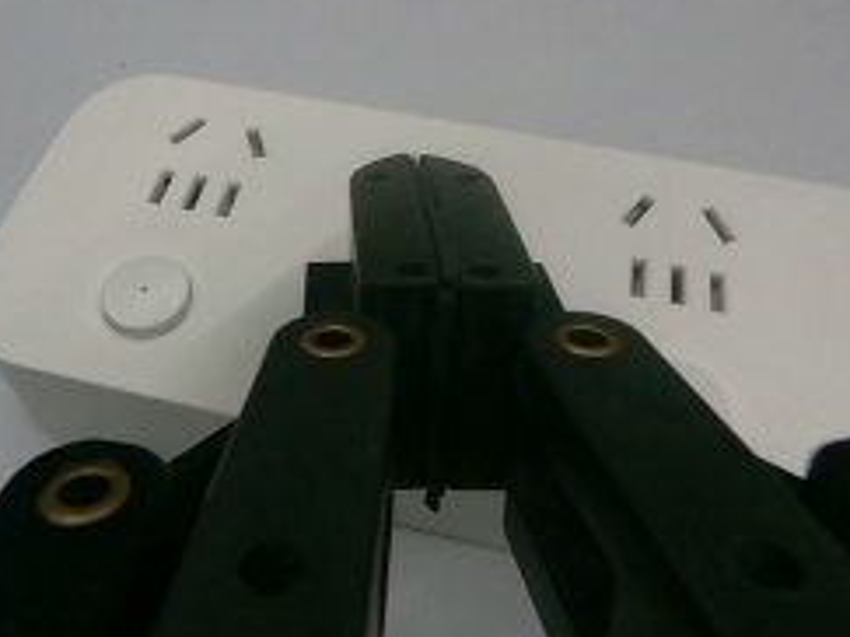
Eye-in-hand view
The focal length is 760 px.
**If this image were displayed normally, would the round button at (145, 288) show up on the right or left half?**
Left.

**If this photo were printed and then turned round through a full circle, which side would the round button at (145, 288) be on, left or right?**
Left.

